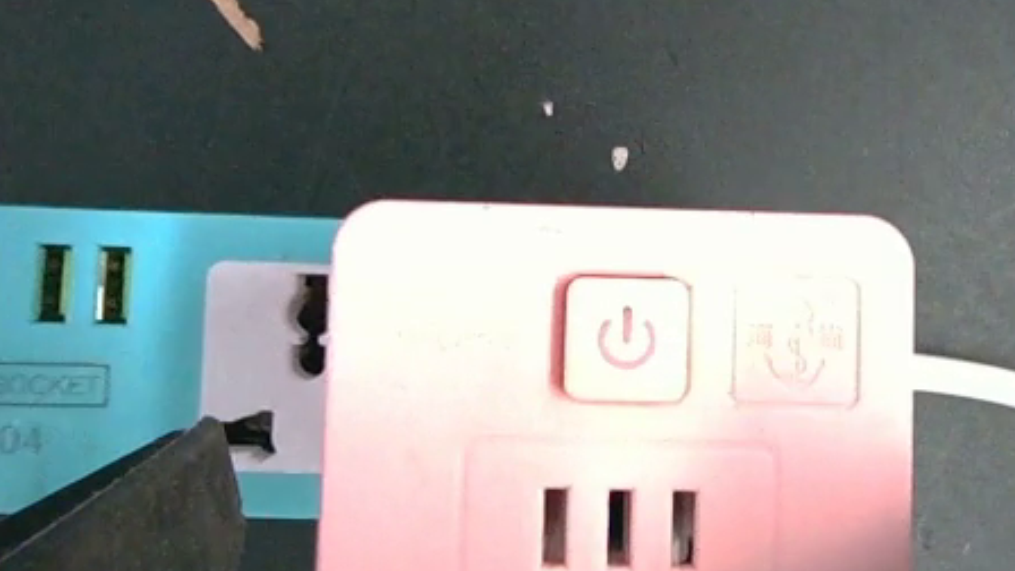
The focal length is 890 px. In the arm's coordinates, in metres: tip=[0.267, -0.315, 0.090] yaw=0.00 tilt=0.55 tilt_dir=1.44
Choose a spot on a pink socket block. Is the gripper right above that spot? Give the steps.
Pink socket block: pixel (619, 424)
Where the gripper would land: (635, 488)
Error right in the picture ≈ -0.002 m
Error up in the picture ≈ 0.008 m
Picture right, in the arm's axes = (cos(yaw), sin(yaw)) = (cos(0.00), sin(0.00)) = (1.000, 0.000)
Picture up, in the arm's axes = (-sin(yaw), cos(yaw)) = (0.000, 1.000)
Move = error right × picture right + error up × picture up = -0.002 × (1.000, 0.000) + 0.008 × (0.000, 1.000) = (-0.002, 0.008) m
Target = tip + move = (0.267, -0.315) + (-0.002, 0.008) = (0.265, -0.307) m
Length of the move = √((-0.002)² + 0.008²) = 0.008 m
Lined up (within 0.02 m)? 0.008 < 0.02, so yes
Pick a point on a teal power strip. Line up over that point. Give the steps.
Teal power strip: pixel (50, 320)
Where the gripper would land: (635, 488)
Error right in the picture ≈ -0.090 m
Error up in the picture ≈ 0.015 m
Picture right, in the arm's axes = (cos(yaw), sin(yaw)) = (cos(0.00), sin(0.00)) = (1.000, 0.000)
Picture up, in the arm's axes = (-sin(yaw), cos(yaw)) = (0.000, 1.000)
Move = error right × picture right + error up × picture up = -0.090 × (1.000, 0.000) + 0.015 × (0.000, 1.000) = (-0.090, 0.015) m
Target = tip + move = (0.267, -0.315) + (-0.090, 0.015) = (0.177, -0.300) m
Length of the move = √((-0.090)² + 0.015²) = 0.091 m
Lined up before moving (within 0.02 m)? 0.091 ≥ 0.02, so no
